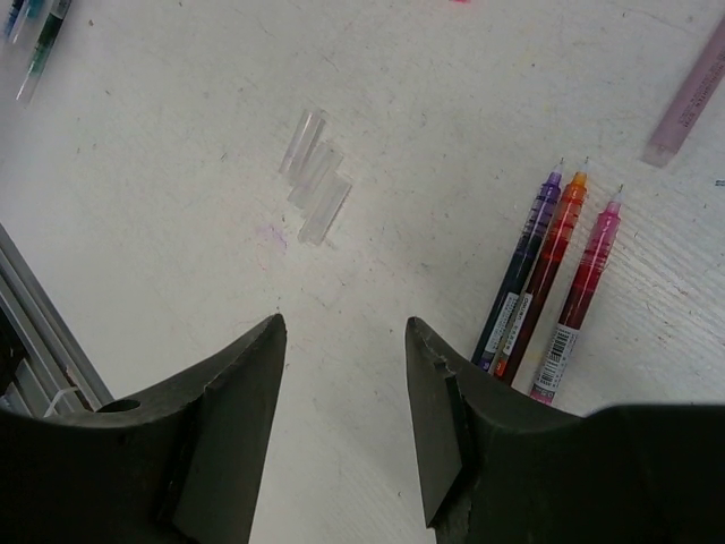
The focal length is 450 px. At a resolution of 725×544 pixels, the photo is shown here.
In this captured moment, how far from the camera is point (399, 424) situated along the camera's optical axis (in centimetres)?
23.6

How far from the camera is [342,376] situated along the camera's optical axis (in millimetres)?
252

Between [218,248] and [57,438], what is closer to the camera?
[57,438]

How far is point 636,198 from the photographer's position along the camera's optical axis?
0.625 feet

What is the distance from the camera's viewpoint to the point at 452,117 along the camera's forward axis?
0.228 meters

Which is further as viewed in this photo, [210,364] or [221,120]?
[221,120]

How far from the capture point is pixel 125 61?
1.134 feet

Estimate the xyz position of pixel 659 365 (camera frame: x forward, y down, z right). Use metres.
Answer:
(0.185, 0.037, 0.125)

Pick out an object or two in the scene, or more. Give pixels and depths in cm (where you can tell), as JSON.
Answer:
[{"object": "clear caps", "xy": [315, 175]}, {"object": "purple pen", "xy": [527, 264], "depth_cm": 20.2}]

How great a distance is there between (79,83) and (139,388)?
261 mm

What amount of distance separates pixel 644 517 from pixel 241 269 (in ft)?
0.901

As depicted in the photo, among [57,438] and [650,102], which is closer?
[57,438]

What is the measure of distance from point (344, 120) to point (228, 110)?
0.092m

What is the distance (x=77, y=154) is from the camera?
37.0 centimetres

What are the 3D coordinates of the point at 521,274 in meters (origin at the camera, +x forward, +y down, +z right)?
(0.203, -0.002, 0.073)

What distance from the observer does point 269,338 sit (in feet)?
0.414

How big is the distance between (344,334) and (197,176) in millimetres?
157

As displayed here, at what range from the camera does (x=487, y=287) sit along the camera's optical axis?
0.217 meters
